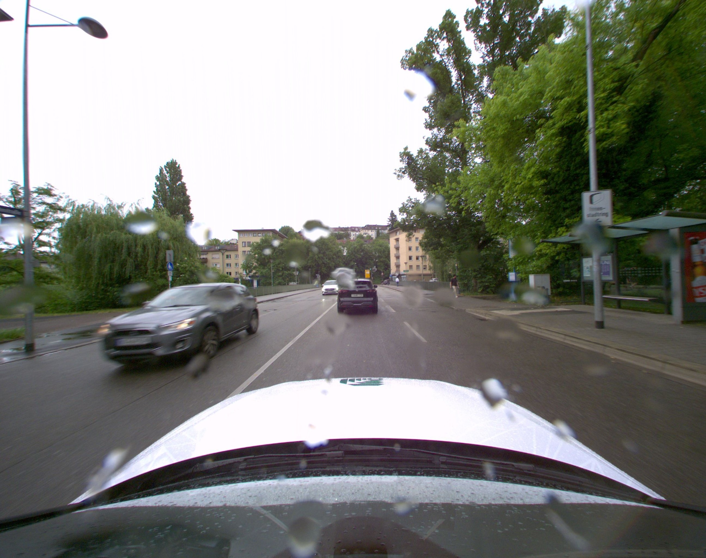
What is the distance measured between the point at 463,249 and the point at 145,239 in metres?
23.7

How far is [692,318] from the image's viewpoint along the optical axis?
21.4ft

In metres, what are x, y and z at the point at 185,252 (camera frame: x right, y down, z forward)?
(-14.11, -2.00, 21.59)

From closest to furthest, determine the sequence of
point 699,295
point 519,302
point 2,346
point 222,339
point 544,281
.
point 222,339, point 699,295, point 2,346, point 544,281, point 519,302

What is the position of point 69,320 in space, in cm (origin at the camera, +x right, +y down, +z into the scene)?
(-1549, 226, 1417)

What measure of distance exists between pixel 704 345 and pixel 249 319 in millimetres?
9824

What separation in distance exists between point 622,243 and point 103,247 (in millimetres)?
29918

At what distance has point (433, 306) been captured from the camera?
46.1 feet

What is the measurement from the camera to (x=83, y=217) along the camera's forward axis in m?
18.0

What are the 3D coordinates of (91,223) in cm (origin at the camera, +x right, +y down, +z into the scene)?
(-1889, -378, 1871)

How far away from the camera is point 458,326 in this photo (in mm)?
8174

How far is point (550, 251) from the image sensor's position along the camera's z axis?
41.7 ft

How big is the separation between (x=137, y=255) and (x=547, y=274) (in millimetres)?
24795

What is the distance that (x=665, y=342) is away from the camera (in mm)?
5066

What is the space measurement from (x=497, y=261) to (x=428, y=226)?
6393mm

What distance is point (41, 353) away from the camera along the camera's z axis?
6908 millimetres

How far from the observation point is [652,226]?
8000 millimetres

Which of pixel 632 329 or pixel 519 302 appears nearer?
pixel 632 329

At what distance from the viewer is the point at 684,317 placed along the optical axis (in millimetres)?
6539

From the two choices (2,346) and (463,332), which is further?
(2,346)

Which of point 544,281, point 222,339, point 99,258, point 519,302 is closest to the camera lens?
point 222,339

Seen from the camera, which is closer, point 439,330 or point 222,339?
point 222,339

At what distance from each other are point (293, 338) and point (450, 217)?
19.2 meters
